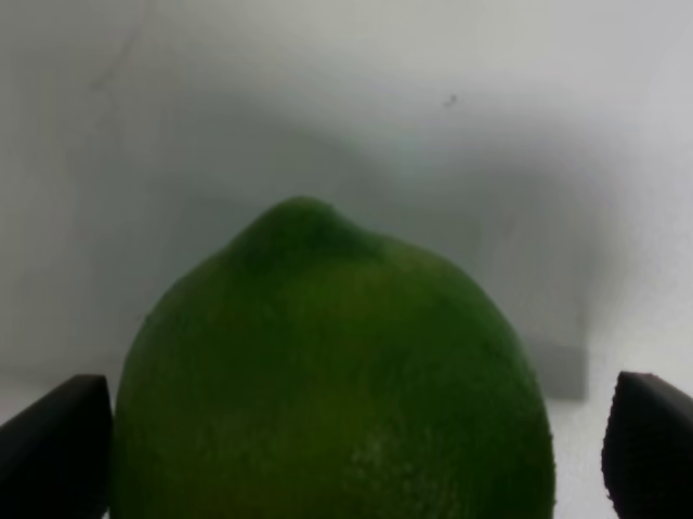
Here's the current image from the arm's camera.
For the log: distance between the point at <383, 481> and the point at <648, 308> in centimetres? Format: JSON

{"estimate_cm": 7.9}

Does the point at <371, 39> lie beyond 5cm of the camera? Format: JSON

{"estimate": true}

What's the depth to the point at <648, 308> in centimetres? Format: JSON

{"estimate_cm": 13.4}

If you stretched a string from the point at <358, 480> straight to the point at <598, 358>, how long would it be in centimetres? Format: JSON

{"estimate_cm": 7.4}

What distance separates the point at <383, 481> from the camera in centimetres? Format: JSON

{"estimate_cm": 8.2}

